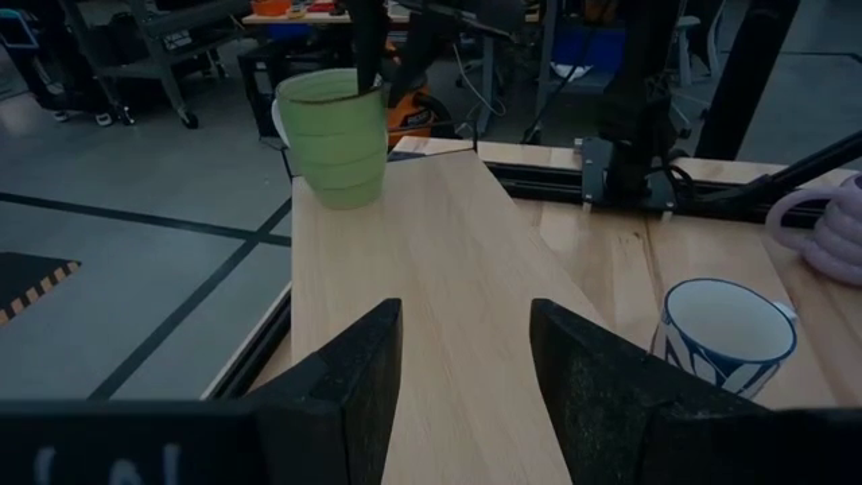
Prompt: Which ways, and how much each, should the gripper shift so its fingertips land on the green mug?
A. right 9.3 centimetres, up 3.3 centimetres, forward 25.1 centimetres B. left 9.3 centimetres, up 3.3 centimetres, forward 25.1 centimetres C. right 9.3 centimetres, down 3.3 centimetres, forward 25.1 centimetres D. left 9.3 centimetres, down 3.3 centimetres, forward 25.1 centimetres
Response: B

